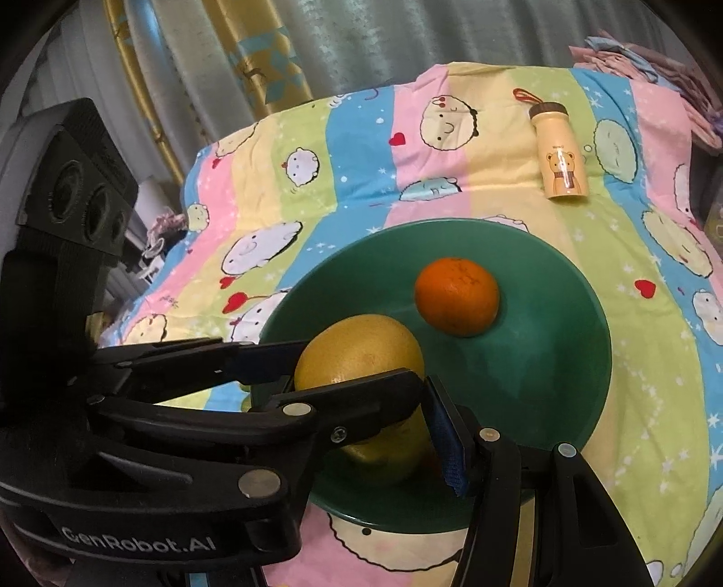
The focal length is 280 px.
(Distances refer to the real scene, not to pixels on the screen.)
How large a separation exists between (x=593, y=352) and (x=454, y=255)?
0.434 feet

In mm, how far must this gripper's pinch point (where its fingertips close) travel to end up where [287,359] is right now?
38

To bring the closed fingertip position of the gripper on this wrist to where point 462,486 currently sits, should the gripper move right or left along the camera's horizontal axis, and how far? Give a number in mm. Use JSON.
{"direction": "right", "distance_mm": 28}

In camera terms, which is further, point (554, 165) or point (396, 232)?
point (554, 165)

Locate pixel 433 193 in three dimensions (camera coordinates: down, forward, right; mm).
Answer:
(-190, 423, 123)

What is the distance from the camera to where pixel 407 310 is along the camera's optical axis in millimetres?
245

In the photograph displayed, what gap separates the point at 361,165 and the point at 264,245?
21.9 centimetres

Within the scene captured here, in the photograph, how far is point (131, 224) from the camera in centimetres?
115.2

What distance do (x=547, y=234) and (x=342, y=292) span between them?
24.2 centimetres

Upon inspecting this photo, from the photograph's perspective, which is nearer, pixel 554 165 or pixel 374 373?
pixel 374 373

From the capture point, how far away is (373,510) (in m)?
0.090

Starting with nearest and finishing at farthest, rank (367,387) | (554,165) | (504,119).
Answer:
(367,387), (554,165), (504,119)

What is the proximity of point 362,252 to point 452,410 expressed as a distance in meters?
0.163

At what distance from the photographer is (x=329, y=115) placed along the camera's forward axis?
0.421 meters

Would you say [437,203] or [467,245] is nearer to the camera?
[467,245]

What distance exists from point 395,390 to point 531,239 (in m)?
0.145

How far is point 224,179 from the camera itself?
538 millimetres

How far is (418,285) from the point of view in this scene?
0.204m

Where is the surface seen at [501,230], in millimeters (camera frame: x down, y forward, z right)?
(-56, 175, 102)

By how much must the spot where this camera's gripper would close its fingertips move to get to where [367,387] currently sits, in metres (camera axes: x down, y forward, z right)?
(-0.014, -0.052, 0.001)

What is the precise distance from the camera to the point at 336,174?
0.466 m

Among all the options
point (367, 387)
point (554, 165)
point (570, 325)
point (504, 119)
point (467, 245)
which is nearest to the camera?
point (367, 387)

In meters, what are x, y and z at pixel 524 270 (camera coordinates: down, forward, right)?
(-0.027, 0.172, 0.118)

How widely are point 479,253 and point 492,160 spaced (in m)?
0.267

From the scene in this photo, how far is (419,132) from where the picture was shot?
1.199 feet

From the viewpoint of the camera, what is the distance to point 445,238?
208 mm

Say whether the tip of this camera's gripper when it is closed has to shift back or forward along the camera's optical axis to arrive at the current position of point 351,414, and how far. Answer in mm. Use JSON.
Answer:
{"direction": "back", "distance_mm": 59}
